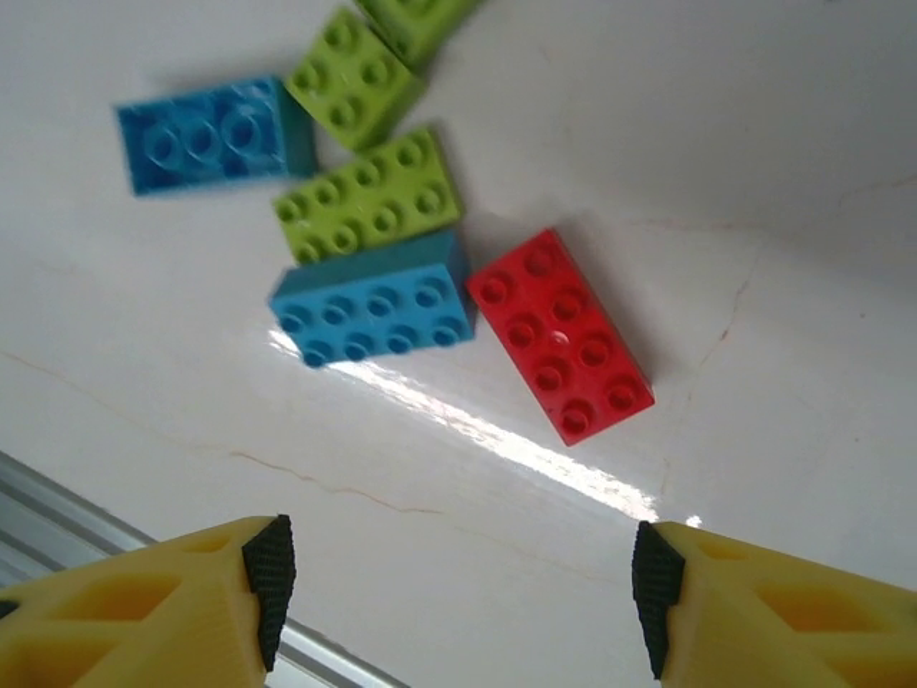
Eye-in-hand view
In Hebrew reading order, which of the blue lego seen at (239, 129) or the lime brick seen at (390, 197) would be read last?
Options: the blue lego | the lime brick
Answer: the blue lego
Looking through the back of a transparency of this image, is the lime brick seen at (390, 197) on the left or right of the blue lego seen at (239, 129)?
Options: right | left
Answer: left
